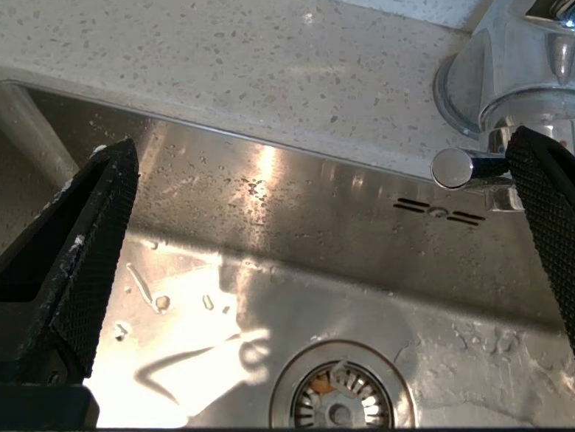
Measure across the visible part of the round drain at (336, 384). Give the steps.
Real size ≈ 10.2 cm
Edge pixels: (276, 384), (404, 384)
Size in pixels = 404 − 276 = 128 px
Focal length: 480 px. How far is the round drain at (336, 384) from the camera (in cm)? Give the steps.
Distance = focal length × real size / size in pixels = 480 × 10.2 / 128 = 38.2 cm
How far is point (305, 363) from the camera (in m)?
0.383
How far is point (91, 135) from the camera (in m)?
0.297
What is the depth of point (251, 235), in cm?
37.2
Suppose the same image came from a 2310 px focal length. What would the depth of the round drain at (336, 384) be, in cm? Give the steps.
Distance = focal length × real size / size in pixels = 2310 × 10.2 / 128 = 184.1 cm
